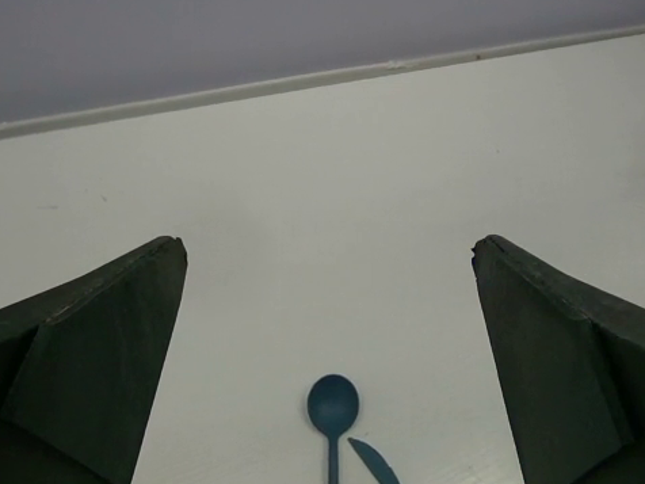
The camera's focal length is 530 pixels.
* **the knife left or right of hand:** right
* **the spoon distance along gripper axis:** 2 inches
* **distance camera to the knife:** 16 inches
